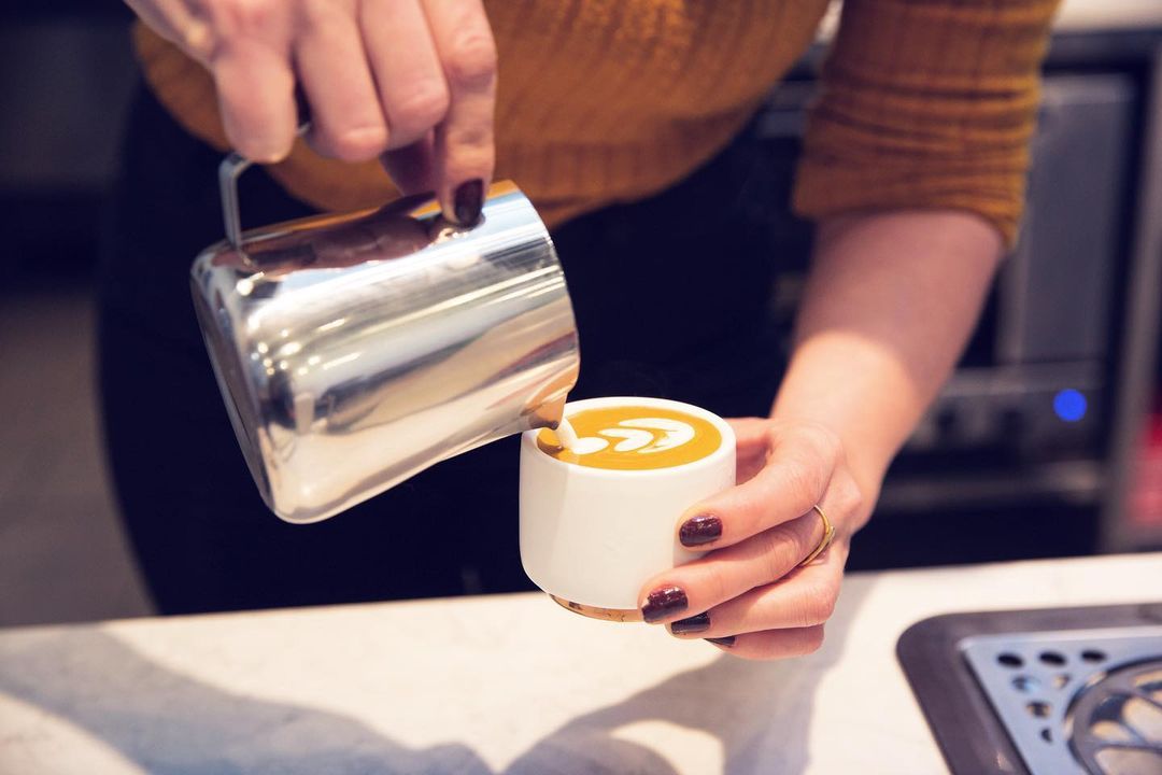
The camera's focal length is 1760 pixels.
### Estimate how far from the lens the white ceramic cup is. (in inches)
23 inches

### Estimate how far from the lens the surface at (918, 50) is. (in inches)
33 inches

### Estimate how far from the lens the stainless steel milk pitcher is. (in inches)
22 inches

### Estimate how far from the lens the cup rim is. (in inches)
23 inches

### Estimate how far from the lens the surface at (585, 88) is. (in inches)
31 inches

